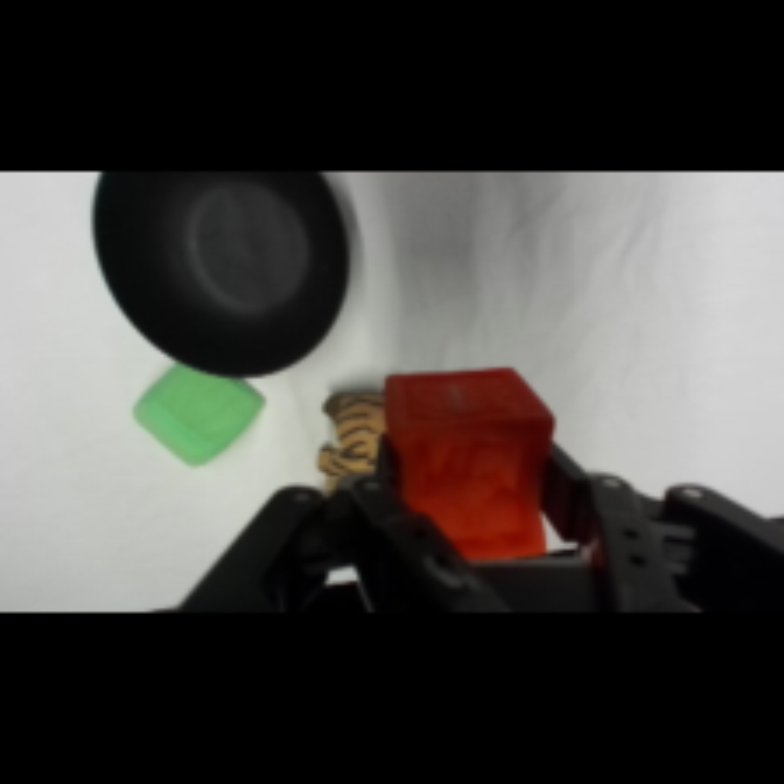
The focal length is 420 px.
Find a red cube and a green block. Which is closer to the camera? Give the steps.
Red cube: pixel (467, 460), depth ≈ 13.7 cm
Green block: pixel (201, 414), depth ≈ 36.5 cm
Comparison: 13.7 < 36.5
Closer to the camera: red cube
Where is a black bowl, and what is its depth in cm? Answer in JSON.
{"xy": [222, 267], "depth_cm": 34.8}
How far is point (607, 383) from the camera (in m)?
0.37
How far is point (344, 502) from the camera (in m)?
0.11
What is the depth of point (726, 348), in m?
0.35
